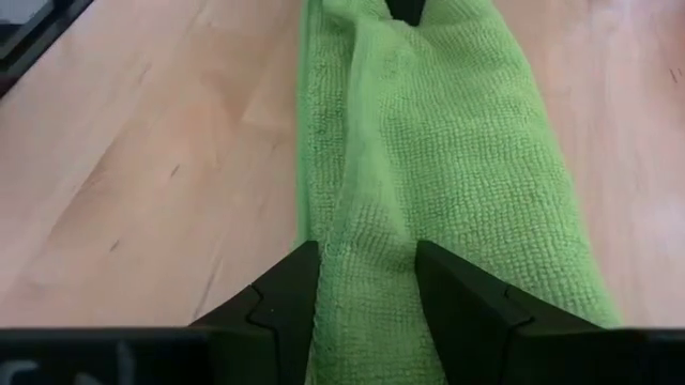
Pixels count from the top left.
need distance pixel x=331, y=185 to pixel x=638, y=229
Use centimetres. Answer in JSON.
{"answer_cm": 12.3}

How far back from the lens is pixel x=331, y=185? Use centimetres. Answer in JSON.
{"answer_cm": 12.2}

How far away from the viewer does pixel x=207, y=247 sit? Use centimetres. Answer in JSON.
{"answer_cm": 12.5}

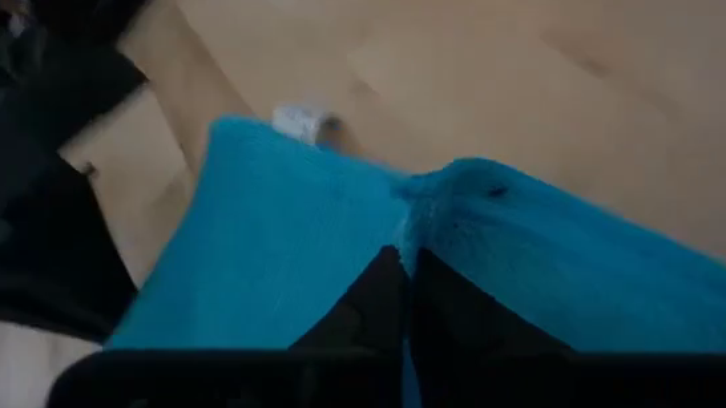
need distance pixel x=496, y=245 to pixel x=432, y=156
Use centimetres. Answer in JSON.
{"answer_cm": 3.8}

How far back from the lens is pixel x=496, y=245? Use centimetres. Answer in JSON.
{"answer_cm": 12.0}

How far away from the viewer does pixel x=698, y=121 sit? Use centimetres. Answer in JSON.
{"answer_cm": 10.4}

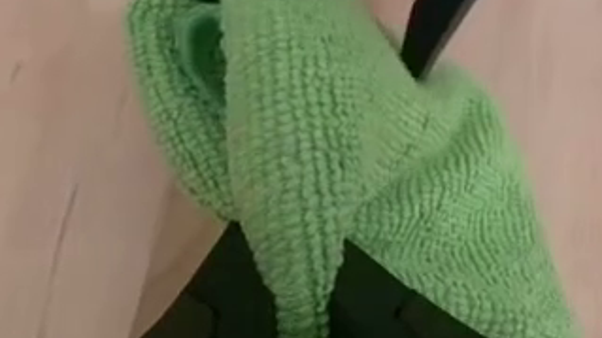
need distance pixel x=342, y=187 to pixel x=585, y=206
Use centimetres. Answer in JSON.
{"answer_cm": 17.1}

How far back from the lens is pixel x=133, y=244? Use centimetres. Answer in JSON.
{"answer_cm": 19.5}

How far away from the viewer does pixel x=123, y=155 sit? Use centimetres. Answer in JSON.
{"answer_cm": 20.2}

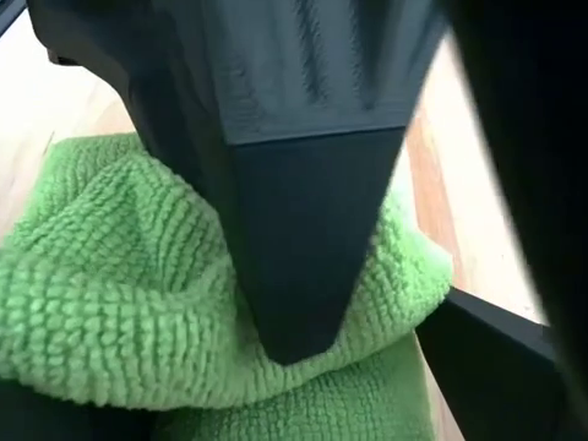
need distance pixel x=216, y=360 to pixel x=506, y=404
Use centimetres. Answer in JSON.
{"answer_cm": 5.3}

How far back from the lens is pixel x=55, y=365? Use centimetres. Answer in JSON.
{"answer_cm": 5.3}

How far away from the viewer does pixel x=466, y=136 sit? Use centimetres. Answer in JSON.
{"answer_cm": 18.7}

